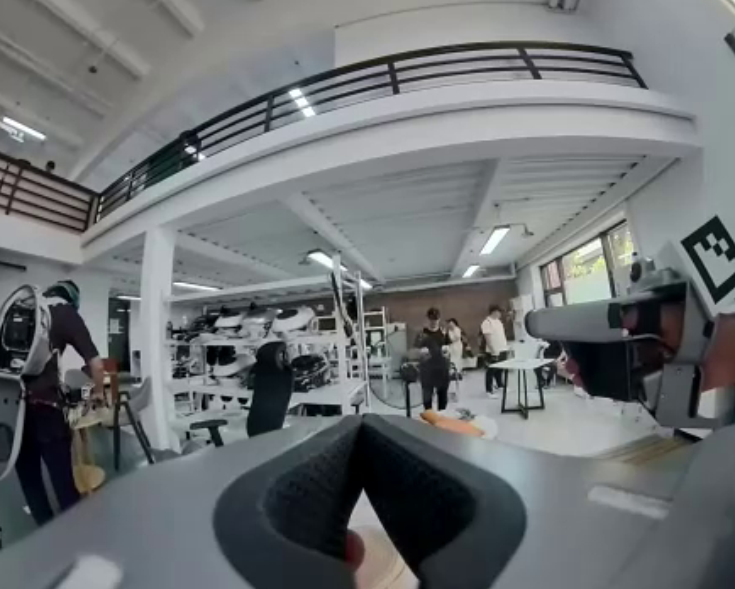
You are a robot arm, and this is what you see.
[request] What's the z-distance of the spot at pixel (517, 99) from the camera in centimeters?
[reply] 137 cm.
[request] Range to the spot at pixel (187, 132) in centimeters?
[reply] I'd say 253 cm.
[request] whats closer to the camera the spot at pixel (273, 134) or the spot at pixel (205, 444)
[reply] Should be the spot at pixel (273, 134).
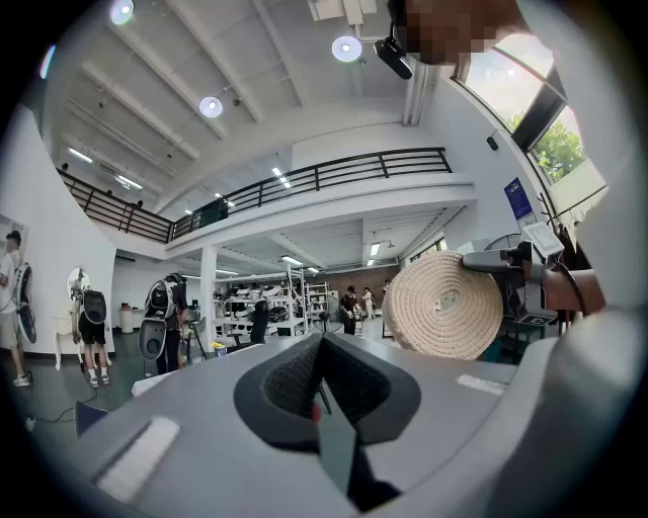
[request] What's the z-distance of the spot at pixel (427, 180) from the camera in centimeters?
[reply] 200 cm.
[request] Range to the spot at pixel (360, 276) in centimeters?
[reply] I'd say 608 cm.
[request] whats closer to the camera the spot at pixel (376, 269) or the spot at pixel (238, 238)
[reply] Should be the spot at pixel (238, 238).
